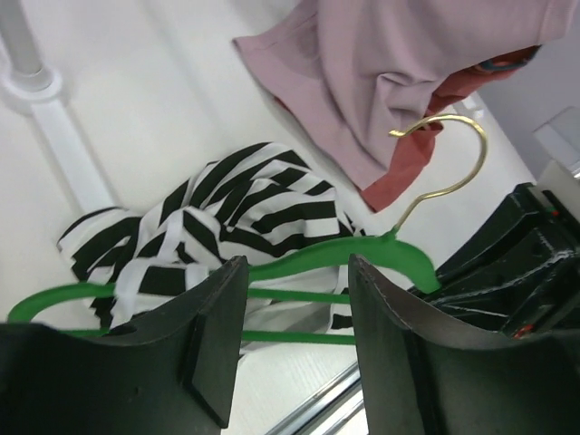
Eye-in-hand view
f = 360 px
Any idea how far the surface at (186, 39) is from the surface at (468, 229)? A rough figure will do.
0.51m
Any idea how far the surface at (426, 31) is from the surface at (29, 280)? A rough figure will do.
0.51m
Any idea how far the surface at (441, 316) is from the surface at (349, 388)? A rough figure will do.
0.37m
How far back from the lens is the surface at (349, 388)? A rough figure will do.
0.41m
In terms of depth, which comes first from the camera: the surface at (62, 40) or the surface at (186, 39)?
The surface at (62, 40)
How far is the surface at (29, 280) from me, looking through this camera? A rough figure will do.
0.33m
